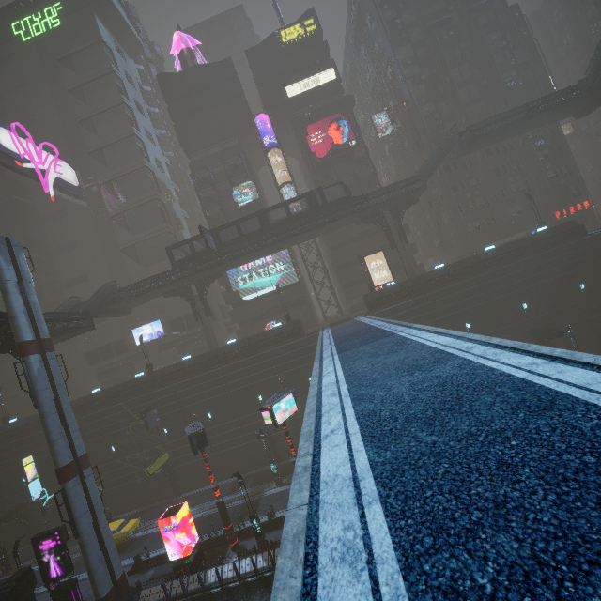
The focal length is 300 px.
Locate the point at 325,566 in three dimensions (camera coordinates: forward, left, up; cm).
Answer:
(270, -22, -239)

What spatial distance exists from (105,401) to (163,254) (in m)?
25.4

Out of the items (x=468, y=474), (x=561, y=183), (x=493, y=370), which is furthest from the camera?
(x=561, y=183)

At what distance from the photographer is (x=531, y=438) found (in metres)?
3.37

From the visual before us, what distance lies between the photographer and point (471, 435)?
12.5 feet

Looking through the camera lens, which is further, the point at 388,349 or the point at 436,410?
the point at 388,349

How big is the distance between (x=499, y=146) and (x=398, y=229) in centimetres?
2183

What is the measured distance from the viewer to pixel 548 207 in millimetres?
41438

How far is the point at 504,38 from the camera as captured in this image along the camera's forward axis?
4194 cm

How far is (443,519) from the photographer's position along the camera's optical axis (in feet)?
8.88

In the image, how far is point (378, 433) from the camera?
475 cm

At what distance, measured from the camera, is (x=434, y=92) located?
44.0 m

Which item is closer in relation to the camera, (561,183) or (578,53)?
(561,183)

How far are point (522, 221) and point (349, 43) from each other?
152 ft

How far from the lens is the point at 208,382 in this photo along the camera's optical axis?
111ft

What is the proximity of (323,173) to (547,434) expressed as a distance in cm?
4680

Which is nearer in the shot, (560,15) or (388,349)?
(388,349)

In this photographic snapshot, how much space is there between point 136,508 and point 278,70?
201ft

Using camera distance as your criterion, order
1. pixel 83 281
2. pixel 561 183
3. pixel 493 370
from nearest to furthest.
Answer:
1. pixel 493 370
2. pixel 561 183
3. pixel 83 281

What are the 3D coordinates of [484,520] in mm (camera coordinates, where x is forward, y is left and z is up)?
(2551, -1558, -1869)

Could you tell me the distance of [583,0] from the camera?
5906cm

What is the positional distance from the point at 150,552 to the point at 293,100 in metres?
56.2

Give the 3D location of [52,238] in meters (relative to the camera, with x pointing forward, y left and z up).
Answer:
(52.25, 43.19, 10.86)
